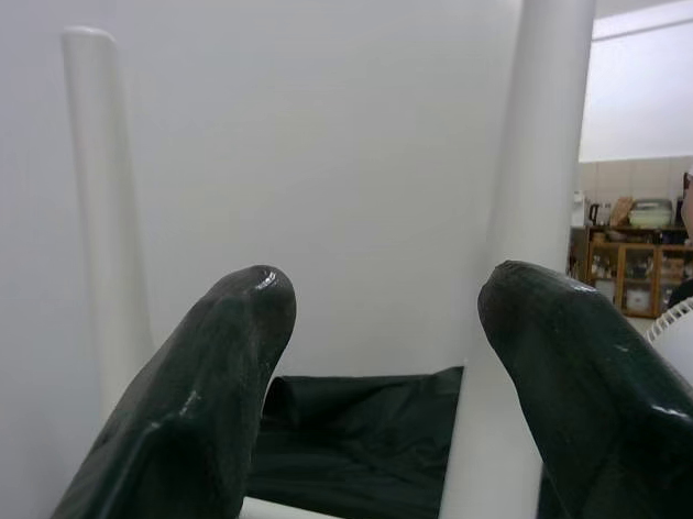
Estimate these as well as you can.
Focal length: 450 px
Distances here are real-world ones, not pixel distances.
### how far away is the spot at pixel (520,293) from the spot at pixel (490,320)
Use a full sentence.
The segment joining the spot at pixel (490,320) and the spot at pixel (520,293) has a length of 0.6 in.

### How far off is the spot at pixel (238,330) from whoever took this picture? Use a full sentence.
The spot at pixel (238,330) appears at a camera distance of 2.8 in.

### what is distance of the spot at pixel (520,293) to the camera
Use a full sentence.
The spot at pixel (520,293) appears at a camera distance of 3.3 in.

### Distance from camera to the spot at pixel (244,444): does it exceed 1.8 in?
yes

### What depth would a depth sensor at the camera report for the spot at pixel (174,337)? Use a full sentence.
The spot at pixel (174,337) has a depth from the camera of 2.7 in.

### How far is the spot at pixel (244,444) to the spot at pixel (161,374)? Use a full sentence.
The spot at pixel (244,444) and the spot at pixel (161,374) sit about 0.7 in from each other.

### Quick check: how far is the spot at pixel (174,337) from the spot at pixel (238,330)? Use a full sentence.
Going straight from the spot at pixel (174,337) to the spot at pixel (238,330) covers 0.4 in.

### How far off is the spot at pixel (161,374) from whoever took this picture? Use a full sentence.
The distance from the camera to the spot at pixel (161,374) comes out to 2.4 in.

